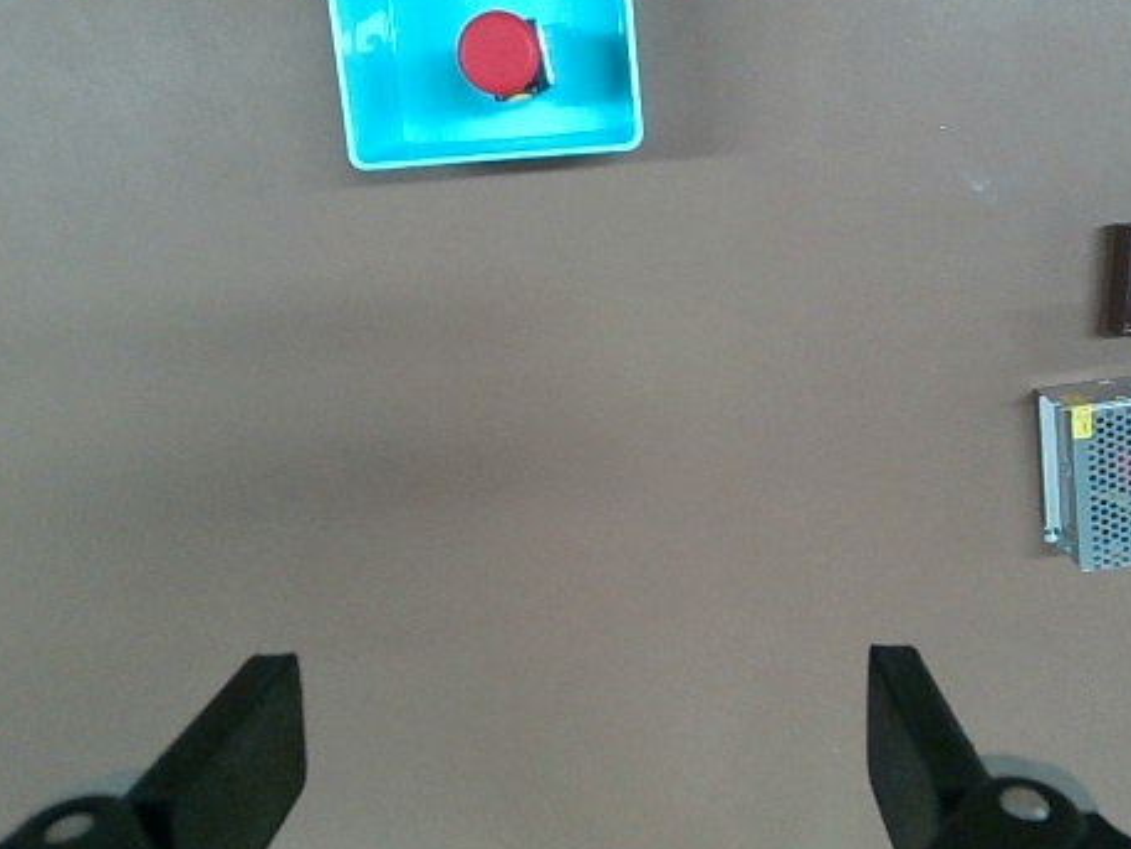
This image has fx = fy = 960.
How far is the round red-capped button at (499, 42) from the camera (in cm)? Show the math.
Physical size ≈ 4.0 cm
Edge pixels: (499, 11), (499, 97)
Size in the image = 97 - 11 = 86 px
Depth = focal length · physical size / size in the image = 960 · 4.0 / 86 = 44.7 cm
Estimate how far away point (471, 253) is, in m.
0.547
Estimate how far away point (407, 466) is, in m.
0.575
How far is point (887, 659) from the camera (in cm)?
14.4
